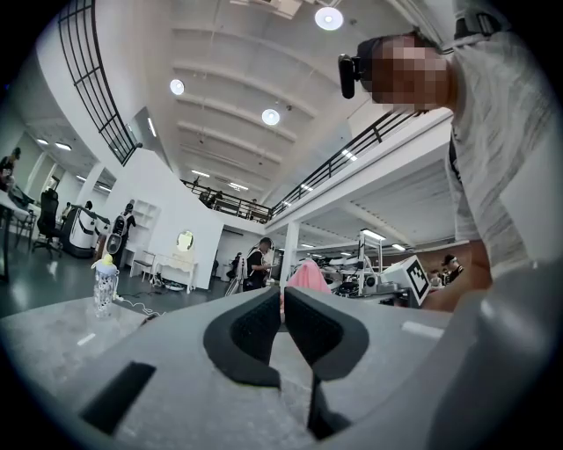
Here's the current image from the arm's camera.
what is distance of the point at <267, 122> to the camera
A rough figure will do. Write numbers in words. Three hundred twenty-nine centimetres.
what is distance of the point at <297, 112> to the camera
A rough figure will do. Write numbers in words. Three hundred fifty-eight centimetres.
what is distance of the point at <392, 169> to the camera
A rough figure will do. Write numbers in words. One hundred thirty-seven centimetres.
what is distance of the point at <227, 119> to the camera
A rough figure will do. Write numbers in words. Four hundred centimetres.
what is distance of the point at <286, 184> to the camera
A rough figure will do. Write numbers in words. Five hundred twenty-nine centimetres.
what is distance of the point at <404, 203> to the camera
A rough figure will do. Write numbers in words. Two hundred thirty-one centimetres.
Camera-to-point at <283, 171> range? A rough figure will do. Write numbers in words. Five hundred nineteen centimetres.
